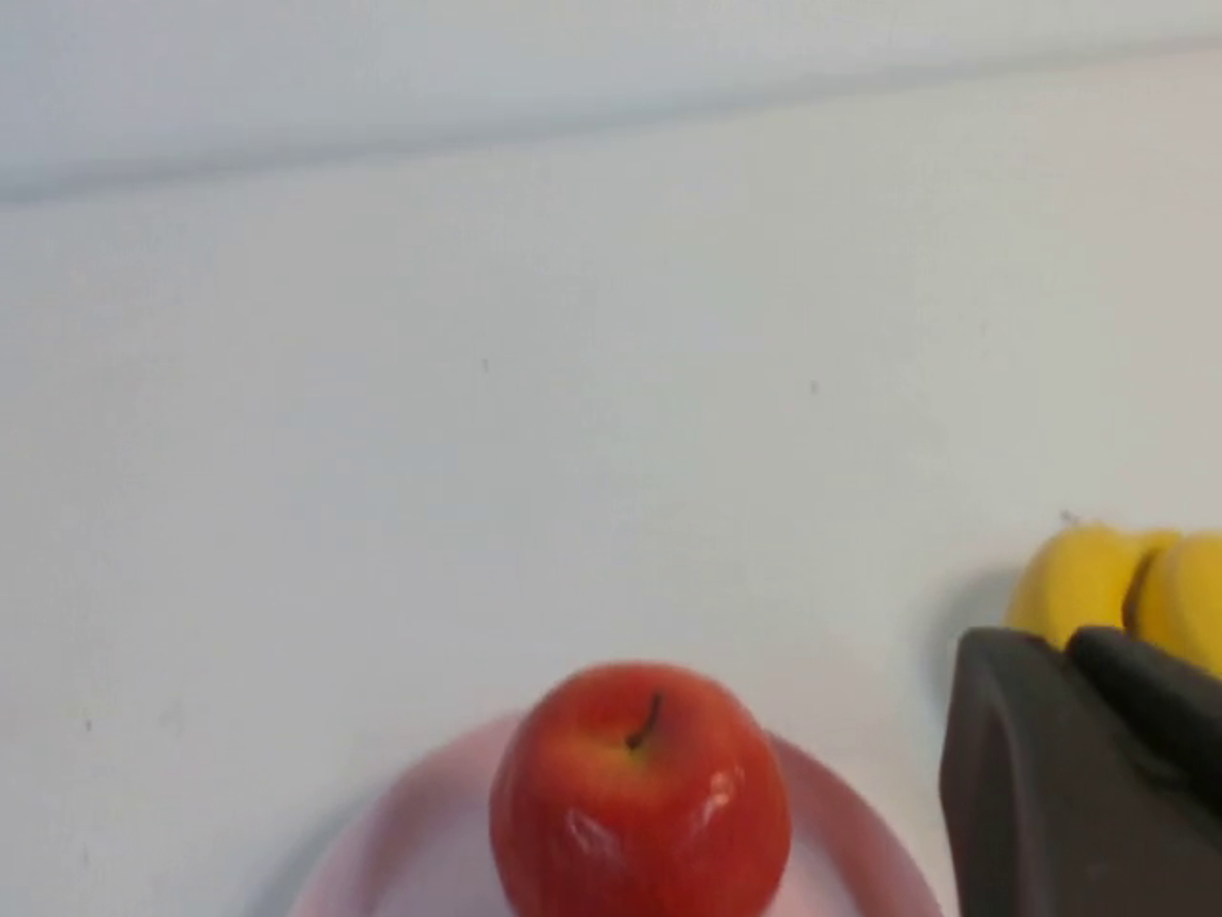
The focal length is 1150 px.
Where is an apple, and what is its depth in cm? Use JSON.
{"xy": [638, 803], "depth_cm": 28.6}
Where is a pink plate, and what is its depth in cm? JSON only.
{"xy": [413, 858], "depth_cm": 36.0}
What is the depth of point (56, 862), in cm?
37.3
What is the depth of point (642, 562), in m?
0.458
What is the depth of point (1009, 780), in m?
0.080
